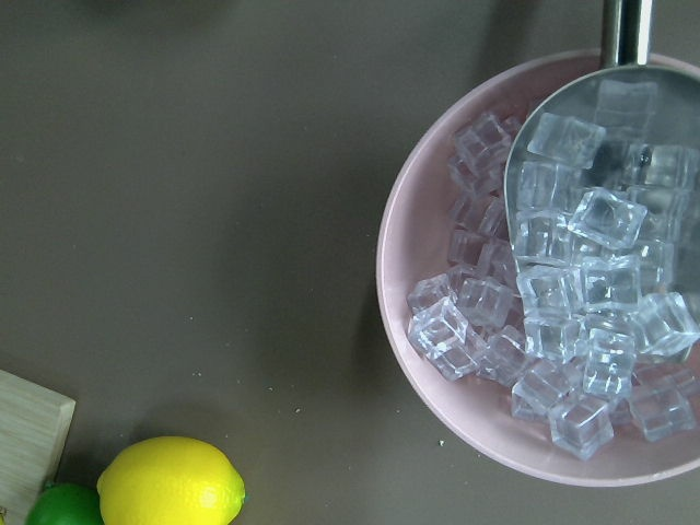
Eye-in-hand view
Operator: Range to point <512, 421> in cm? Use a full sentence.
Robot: The camera is separated from point <512, 421> by 28.1 centimetres.
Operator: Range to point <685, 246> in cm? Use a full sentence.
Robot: The camera is separated from point <685, 246> by 23.9 centimetres.
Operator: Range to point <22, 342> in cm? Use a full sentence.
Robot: The camera is separated from point <22, 342> by 37.4 centimetres.
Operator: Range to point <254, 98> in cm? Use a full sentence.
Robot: The camera is separated from point <254, 98> by 35.0 centimetres.
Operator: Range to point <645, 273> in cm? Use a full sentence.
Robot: The camera is separated from point <645, 273> by 23.9 centimetres.
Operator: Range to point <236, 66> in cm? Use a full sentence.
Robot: The camera is separated from point <236, 66> by 35.0 centimetres.
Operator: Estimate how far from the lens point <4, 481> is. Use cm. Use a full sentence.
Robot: The range from the camera to point <4, 481> is 36.2 centimetres.
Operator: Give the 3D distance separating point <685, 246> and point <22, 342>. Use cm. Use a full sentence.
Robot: Point <22, 342> lies at a distance from point <685, 246> of about 43.0 centimetres.
